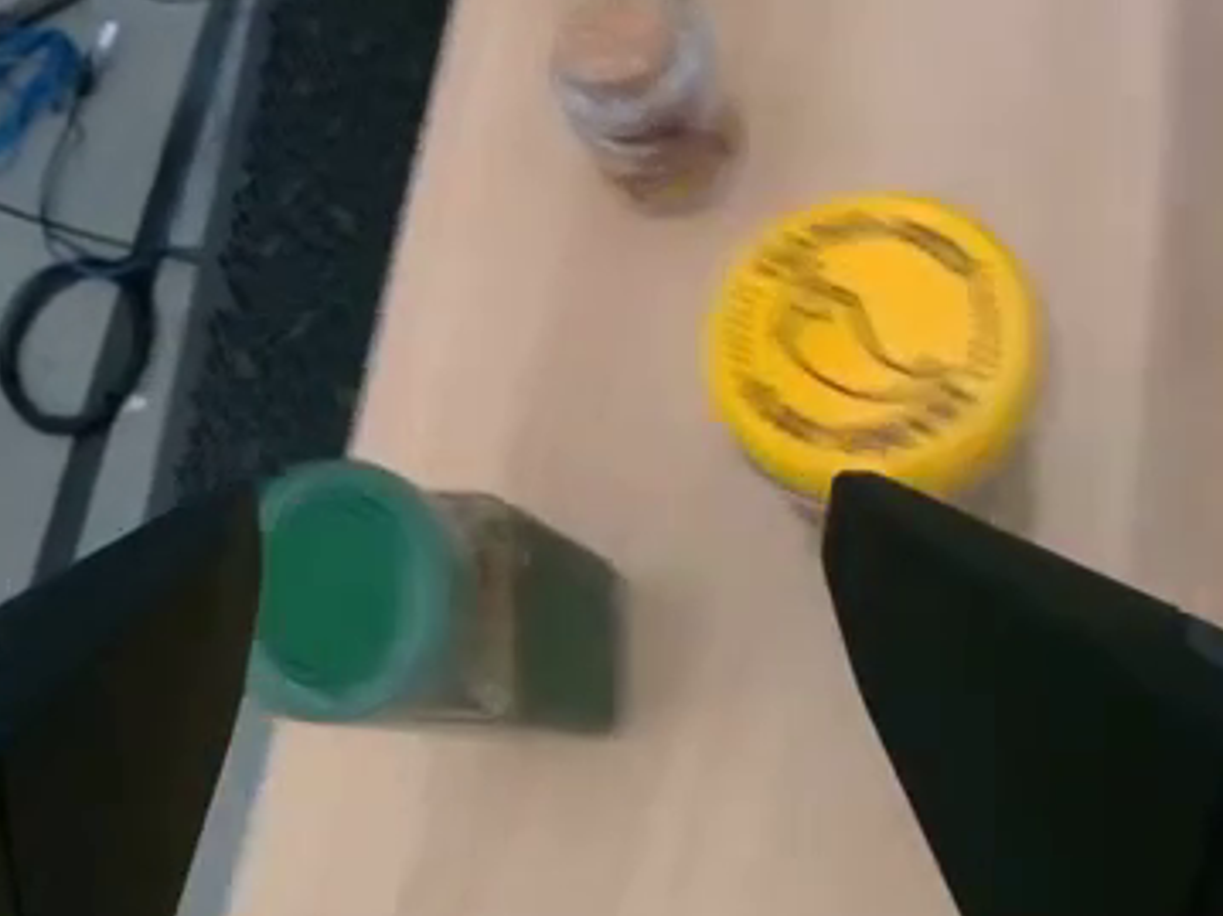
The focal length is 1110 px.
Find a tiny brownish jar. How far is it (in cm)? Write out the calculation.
Location: (635, 49)
Edge pixels: (568, 114), (717, 77)
Apparent span = sqrt((717 - 568)^2 + (114 - 77)^2) = 154 px
Real span: about 3.7 cm
Distance from the camera = focal length * real span / apparent span = 1110 * 3.7 / 154 = 26.7 cm
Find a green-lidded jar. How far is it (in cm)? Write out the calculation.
Location: (437, 611)
Edge pixels: (432, 721), (441, 496)
Apparent span = sqrt((441 - 432)^2 + (721 - 496)^2) = 225 px
Real span: about 3.9 cm
Distance from the camera = focal length * real span / apparent span = 1110 * 3.9 / 225 = 19.2 cm
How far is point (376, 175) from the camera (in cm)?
78.6
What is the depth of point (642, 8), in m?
0.262
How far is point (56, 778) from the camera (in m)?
0.063
